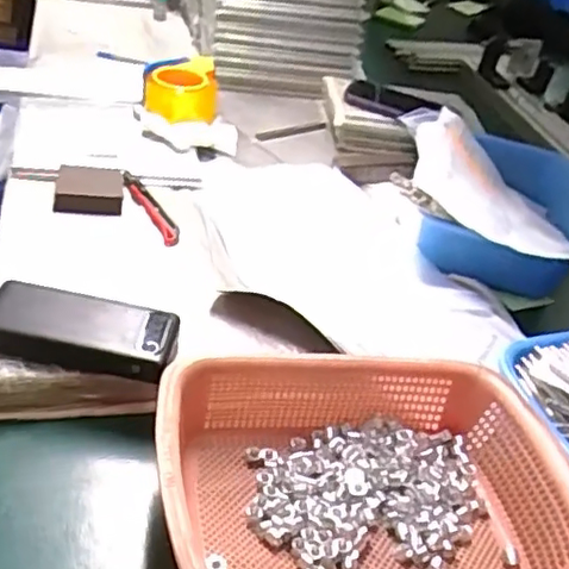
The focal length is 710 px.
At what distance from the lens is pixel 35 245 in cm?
76.8

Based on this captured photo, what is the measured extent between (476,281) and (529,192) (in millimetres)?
237

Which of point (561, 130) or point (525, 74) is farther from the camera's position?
point (525, 74)

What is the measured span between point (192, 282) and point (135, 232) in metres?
0.092

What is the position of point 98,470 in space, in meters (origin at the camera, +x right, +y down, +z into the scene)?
(-0.147, 0.146, 0.538)

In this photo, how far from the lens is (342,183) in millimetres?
965

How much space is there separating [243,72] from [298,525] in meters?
0.820

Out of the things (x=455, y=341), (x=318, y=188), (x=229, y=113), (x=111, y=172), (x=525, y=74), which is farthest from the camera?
(x=525, y=74)

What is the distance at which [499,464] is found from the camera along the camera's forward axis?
0.575 metres

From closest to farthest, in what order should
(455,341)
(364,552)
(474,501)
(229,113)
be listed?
1. (364,552)
2. (474,501)
3. (455,341)
4. (229,113)

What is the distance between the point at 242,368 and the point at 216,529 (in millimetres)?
123

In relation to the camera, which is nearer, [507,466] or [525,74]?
[507,466]

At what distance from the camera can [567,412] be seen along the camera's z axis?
1.886ft

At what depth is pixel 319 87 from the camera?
120.4cm

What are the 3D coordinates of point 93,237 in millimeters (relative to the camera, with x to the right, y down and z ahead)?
(-213, -52, 783)

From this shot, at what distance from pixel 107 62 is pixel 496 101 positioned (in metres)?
0.719

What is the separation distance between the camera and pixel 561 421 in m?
0.574

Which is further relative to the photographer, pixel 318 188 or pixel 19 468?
pixel 318 188

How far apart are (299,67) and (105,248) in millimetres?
556

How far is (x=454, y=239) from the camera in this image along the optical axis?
0.795 meters

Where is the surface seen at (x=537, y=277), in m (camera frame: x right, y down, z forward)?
(0.274, -0.005, 0.801)

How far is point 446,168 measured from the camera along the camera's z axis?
85.2 cm

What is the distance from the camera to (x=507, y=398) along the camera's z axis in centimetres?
57.8
